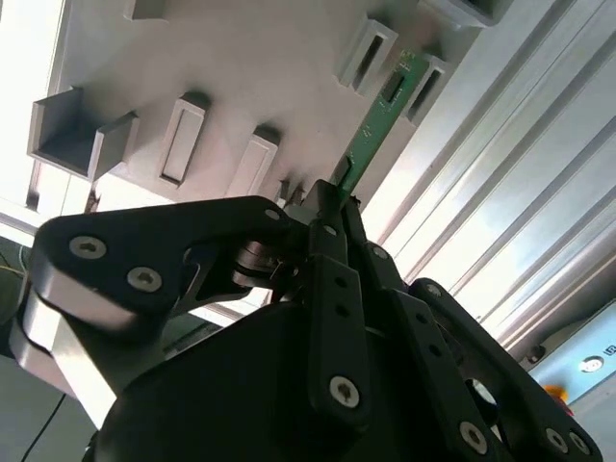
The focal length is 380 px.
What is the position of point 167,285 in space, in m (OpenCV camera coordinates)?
(-0.028, 0.011, 0.075)

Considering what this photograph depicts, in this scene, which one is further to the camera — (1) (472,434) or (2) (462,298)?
(2) (462,298)

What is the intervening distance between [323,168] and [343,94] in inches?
1.90

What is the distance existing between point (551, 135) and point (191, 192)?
0.784 ft

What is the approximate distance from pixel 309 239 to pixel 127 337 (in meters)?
0.066

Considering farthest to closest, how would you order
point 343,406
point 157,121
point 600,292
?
point 600,292
point 157,121
point 343,406

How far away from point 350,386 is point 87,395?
48 mm

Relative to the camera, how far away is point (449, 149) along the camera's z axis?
0.816 ft

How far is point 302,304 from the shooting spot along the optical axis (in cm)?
9.1

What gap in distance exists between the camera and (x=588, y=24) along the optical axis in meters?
0.211

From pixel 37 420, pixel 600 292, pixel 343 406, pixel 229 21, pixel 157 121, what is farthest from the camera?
pixel 37 420

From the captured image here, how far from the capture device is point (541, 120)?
0.778 feet

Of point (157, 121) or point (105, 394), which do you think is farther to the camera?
point (157, 121)

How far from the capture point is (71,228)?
7.6cm

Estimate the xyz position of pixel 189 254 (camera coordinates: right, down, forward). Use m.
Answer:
(-0.028, 0.006, 0.091)

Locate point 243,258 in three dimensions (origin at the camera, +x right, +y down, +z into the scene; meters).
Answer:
(-0.019, 0.009, 0.112)

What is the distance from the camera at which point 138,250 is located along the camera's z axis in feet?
0.261

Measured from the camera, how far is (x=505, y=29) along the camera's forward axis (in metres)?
0.212

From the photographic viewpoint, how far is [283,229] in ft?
0.392

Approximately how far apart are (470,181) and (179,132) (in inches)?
7.59

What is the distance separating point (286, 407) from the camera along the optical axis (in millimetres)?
66

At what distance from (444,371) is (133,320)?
0.063 metres

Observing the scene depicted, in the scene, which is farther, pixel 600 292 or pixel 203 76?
pixel 600 292
